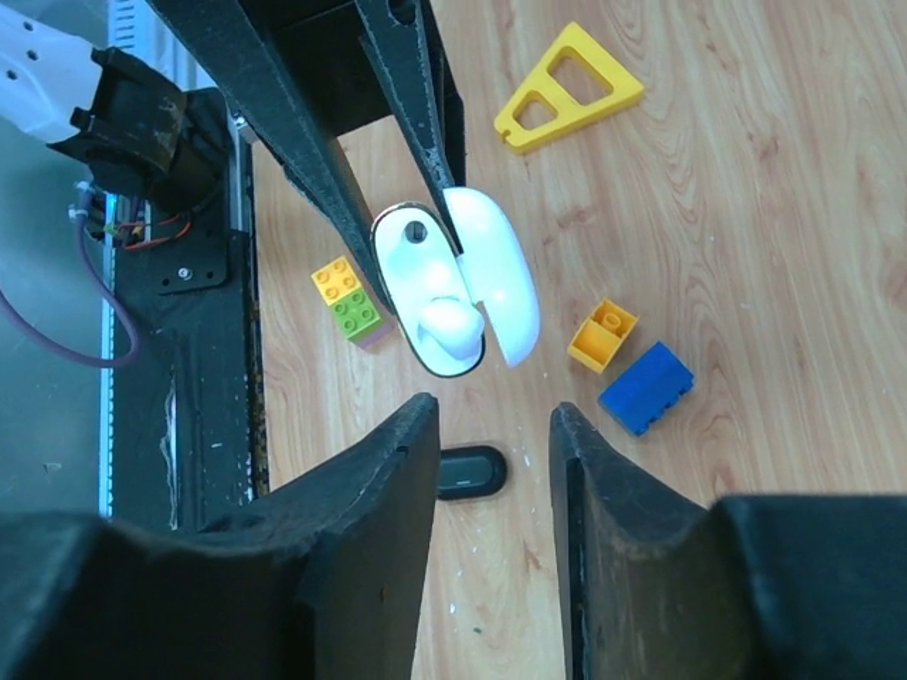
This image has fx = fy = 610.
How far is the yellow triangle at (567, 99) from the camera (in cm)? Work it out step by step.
True span ≈ 12.3 cm
Endpoints: (519, 152), (610, 54)
Apparent span = √((610 − 519)² + (152 − 54)²) = 134 px
Depth = focal length × true span ÷ apparent span = 610 × 12.3 ÷ 134 = 56.0 cm
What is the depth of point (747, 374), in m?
0.491
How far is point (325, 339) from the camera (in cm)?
52.0
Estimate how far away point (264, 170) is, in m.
0.561
